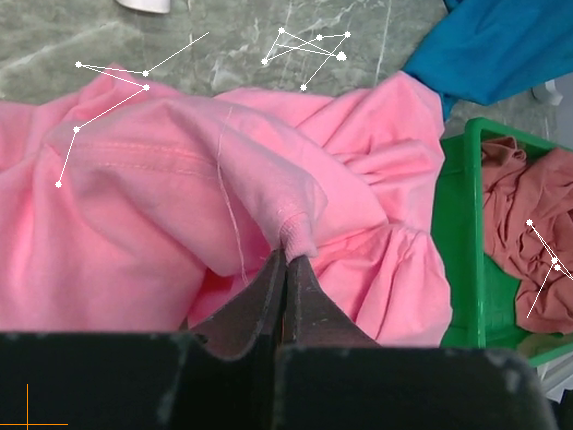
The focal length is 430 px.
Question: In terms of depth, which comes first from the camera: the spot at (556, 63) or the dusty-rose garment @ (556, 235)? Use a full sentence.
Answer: In the comparison between the spot at (556, 63) and the dusty-rose garment @ (556, 235), the closer to the camera is the spot at (556, 63).

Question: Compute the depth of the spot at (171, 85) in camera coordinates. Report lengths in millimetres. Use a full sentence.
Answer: The z-distance from the camera to the spot at (171, 85) is 281 millimeters.

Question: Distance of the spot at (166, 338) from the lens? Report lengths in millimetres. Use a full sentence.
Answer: The range from the camera to the spot at (166, 338) is 35 millimeters.

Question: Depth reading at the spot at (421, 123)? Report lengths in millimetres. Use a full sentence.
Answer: The z-distance from the camera to the spot at (421, 123) is 348 millimeters.

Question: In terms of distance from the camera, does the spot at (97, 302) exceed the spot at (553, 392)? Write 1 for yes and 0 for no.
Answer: 0

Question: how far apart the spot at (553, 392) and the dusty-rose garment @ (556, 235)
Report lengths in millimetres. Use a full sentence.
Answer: The Euclidean distance from the spot at (553, 392) to the dusty-rose garment @ (556, 235) measures 242 millimeters.

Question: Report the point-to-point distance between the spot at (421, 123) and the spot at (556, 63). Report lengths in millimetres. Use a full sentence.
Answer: The segment joining the spot at (421, 123) and the spot at (556, 63) has a length of 168 millimeters.

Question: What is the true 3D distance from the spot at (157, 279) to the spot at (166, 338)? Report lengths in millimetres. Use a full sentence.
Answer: The 3D distance between the spot at (157, 279) and the spot at (166, 338) comes to 199 millimeters.

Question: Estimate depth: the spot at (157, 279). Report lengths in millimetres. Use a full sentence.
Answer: The depth of the spot at (157, 279) is 224 millimeters.

